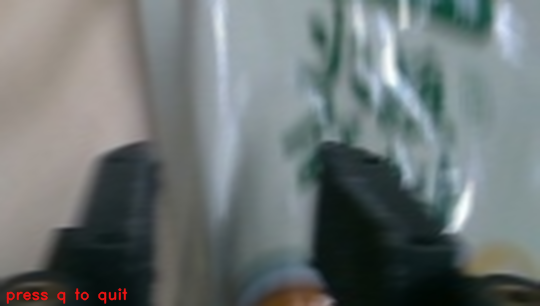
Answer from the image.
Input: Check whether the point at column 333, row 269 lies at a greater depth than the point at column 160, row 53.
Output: No
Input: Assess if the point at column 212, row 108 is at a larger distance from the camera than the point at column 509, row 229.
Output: No
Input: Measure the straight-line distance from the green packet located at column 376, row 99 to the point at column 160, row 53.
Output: 2.1 inches
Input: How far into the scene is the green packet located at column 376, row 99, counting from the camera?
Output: 6.0 inches
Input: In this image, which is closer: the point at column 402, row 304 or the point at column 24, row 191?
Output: The point at column 402, row 304
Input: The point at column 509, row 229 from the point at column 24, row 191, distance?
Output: 4.6 inches
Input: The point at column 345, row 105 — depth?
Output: 5.8 inches
